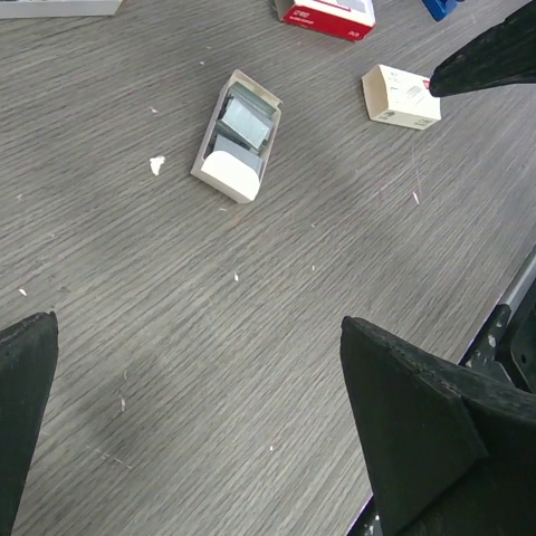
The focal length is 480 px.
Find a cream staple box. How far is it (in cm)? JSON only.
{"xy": [402, 103], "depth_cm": 30.2}
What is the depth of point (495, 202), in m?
0.366
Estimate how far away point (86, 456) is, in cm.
17.2
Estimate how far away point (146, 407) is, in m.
0.188
